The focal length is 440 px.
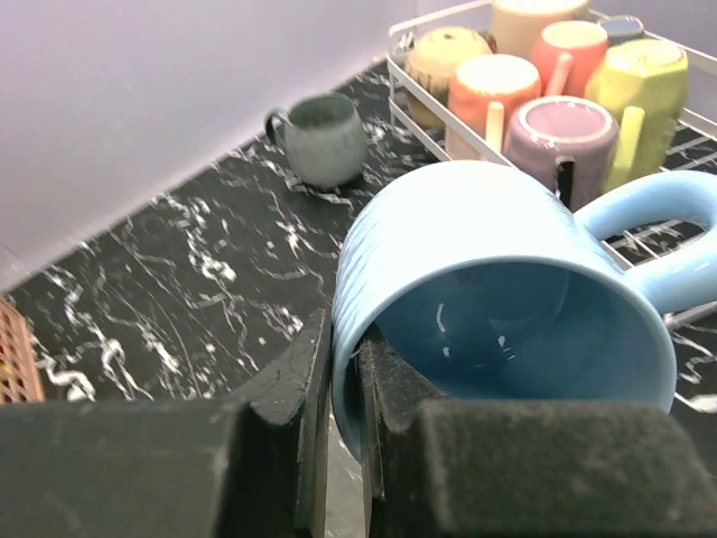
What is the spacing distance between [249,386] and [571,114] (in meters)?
0.37

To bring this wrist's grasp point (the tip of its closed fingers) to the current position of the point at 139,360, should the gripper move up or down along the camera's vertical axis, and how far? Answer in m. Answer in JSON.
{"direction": "down", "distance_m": 0.064}

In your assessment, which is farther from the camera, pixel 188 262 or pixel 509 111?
pixel 188 262

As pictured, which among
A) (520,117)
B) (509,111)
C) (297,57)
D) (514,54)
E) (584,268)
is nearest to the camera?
(584,268)

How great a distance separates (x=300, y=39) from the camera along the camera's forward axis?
65.2cm

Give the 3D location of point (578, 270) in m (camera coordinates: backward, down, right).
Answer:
(-0.107, 0.000, 0.056)

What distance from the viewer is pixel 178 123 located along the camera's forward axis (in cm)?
57.4

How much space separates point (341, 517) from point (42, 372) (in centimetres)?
31.5

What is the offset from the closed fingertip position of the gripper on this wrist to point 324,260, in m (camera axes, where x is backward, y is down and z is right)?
(-0.314, -0.031, -0.026)

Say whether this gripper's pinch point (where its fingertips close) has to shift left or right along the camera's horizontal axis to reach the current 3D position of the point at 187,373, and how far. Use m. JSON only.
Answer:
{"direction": "left", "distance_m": 0.144}

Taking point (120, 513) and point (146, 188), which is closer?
point (120, 513)

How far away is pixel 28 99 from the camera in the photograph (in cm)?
45.4

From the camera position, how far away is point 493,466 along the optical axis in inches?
1.23

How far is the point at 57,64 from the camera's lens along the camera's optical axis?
45.8 centimetres

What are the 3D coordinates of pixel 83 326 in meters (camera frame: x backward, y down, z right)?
(-0.444, 0.056, -0.272)

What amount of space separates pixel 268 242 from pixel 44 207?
26.8 centimetres

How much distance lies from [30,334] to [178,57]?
36.2 centimetres

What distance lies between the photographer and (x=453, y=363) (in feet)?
0.64

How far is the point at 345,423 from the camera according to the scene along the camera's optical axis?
0.423ft

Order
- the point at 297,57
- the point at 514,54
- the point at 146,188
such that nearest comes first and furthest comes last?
1. the point at 514,54
2. the point at 146,188
3. the point at 297,57

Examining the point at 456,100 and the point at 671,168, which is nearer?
the point at 456,100

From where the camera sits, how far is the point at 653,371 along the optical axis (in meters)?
0.12

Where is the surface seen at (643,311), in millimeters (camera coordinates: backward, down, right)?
(-109, 10, 73)

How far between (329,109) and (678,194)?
45.3cm

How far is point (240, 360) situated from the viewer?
1.294 ft

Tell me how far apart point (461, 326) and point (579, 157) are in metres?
0.21

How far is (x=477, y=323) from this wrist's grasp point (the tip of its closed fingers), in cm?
7.8
